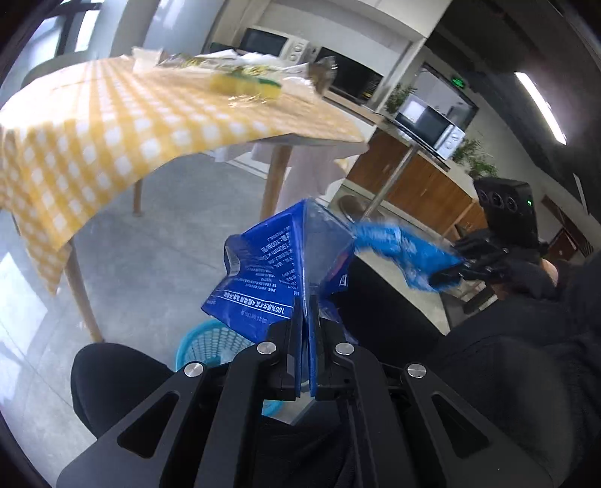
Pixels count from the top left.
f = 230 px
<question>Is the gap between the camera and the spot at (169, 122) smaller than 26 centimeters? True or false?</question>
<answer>true</answer>
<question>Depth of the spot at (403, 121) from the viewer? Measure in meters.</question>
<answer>That's 1.271 meters.</answer>
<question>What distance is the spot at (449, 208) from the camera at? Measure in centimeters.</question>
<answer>About 204.8 centimeters from the camera.</answer>
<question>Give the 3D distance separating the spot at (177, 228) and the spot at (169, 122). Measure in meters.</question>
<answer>Best guess: 0.985 meters.</answer>
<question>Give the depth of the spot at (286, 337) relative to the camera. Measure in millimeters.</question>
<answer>88 millimeters or so.</answer>
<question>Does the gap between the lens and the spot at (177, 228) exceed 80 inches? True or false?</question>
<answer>false</answer>
